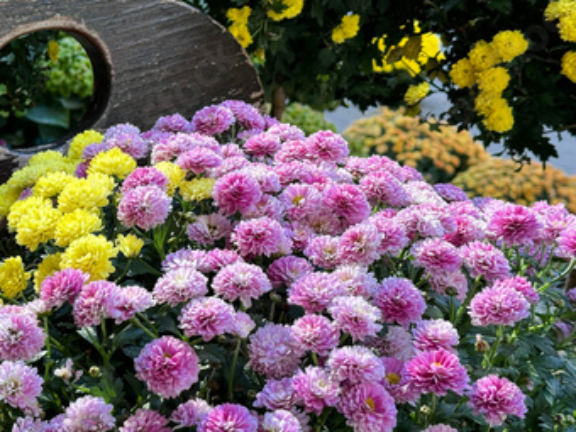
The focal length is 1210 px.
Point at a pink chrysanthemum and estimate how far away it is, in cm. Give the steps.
Pixel: (168, 366)
Endpoints: (134, 361), (199, 371)
Apparent size = sqrt((199 - 134)**2 + (371 - 361)**2) = 66 px
Actual size ~ 4.9 cm
Distance from the camera = focal length * actual size / apparent size = 1210 * 4.9 / 66 = 89.8 cm
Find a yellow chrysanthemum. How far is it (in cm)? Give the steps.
Pixel: (90, 256)
Endpoints: (61, 254), (114, 256)
Apparent size = sqrt((114 - 61)**2 + (256 - 254)**2) = 53 px
Actual size ~ 4.3 cm
Distance from the camera = focal length * actual size / apparent size = 1210 * 4.3 / 53 = 98.2 cm
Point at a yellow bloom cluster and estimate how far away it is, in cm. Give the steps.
Pixel: (490, 77)
Endpoints: (487, 127), (500, 31)
Apparent size = sqrt((500 - 487)**2 + (127 - 31)**2) = 97 px
Actual size ~ 12.8 cm
Distance from the camera = focal length * actual size / apparent size = 1210 * 12.8 / 97 = 159.7 cm
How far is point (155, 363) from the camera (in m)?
0.92
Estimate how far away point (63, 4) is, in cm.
124.4
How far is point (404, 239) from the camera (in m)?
1.04
